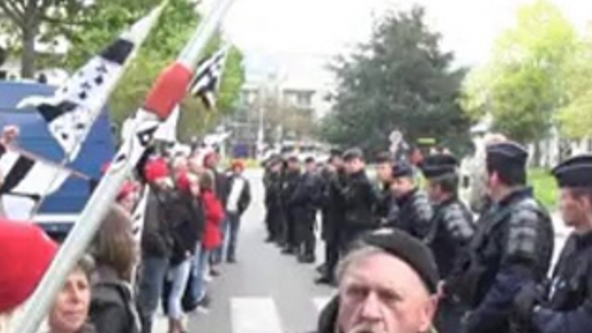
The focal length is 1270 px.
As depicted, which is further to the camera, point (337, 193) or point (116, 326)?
point (337, 193)

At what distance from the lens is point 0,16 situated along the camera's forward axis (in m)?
29.5

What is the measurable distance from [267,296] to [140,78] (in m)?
26.9

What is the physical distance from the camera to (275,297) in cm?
1728

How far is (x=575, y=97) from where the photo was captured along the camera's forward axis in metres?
68.8

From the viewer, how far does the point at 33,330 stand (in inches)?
92.0

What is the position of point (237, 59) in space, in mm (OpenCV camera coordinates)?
(-2725, -4947, 59304)

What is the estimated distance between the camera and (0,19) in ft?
101

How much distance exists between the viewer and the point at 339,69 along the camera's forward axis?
230 ft

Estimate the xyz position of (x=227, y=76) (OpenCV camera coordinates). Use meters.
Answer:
(-3.46, -4.55, 64.81)

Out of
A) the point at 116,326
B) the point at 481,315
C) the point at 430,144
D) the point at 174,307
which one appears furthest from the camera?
the point at 430,144

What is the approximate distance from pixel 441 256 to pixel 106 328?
436cm

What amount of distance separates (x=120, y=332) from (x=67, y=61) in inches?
1162

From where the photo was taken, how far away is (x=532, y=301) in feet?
19.7

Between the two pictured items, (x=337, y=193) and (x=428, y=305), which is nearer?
(x=428, y=305)

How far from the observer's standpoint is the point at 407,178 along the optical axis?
12417mm

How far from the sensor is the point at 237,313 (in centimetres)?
1565

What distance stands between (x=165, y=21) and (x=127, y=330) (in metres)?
19.8

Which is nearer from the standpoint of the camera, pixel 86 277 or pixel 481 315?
pixel 86 277

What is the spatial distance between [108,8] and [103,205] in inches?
944

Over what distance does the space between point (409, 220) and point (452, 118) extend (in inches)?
2189

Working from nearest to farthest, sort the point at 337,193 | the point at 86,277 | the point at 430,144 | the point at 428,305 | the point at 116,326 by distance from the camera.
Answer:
the point at 428,305 → the point at 86,277 → the point at 116,326 → the point at 337,193 → the point at 430,144

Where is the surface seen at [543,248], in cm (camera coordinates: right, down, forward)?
(131, 44, 675)
